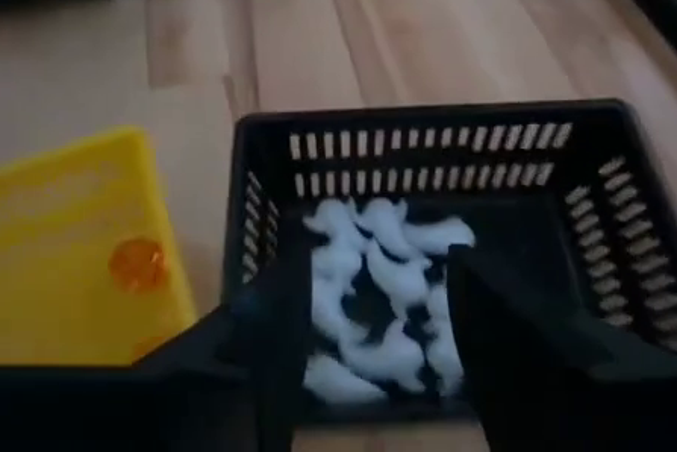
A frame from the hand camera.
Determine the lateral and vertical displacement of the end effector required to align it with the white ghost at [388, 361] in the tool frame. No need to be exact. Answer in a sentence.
The sideways and vertical offset from the gripper's axis to the white ghost at [388, 361] is 1 cm to the right and 7 cm down.
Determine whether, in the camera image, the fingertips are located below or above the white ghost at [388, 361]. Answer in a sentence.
The fingertips appear above the white ghost at [388, 361] in the camera image.
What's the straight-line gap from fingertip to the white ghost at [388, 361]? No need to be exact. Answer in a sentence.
The gap between the jaw tips and the white ghost at [388, 361] is about 9 cm.
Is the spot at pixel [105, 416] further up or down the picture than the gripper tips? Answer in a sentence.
In the picture, the spot at pixel [105, 416] appears further down.
